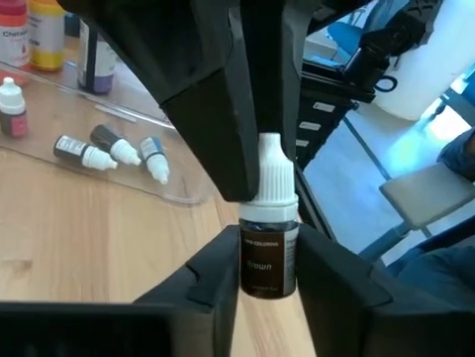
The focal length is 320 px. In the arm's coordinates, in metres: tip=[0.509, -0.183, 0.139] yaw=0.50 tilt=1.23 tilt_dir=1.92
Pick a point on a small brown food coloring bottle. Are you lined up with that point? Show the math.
Small brown food coloring bottle: pixel (266, 260)
Going straight down, the gripper lands at: (257, 238)
Error right in the picture ≈ -0.003 m
Error up in the picture ≈ -0.016 m
Picture right, in the arm's axes = (cos(yaw), sin(yaw)) = (cos(0.50), sin(0.50)) = (0.878, 0.479)
Picture up, in the arm's axes = (-sin(yaw), cos(yaw)) = (-0.479, 0.878)
Move = error right × picture right + error up × picture up = -0.003 × (0.878, 0.479) + (-0.016) × (-0.479, 0.878) = (0.005, -0.015) m
Goal = tip + move = (0.509, -0.183) + (0.005, -0.015) = (0.514, -0.198) m
Length of the move = √(0.005² + (-0.015)²) = 0.016 m
Lined up (within 0.02 m)? 0.016 < 0.02, so yes
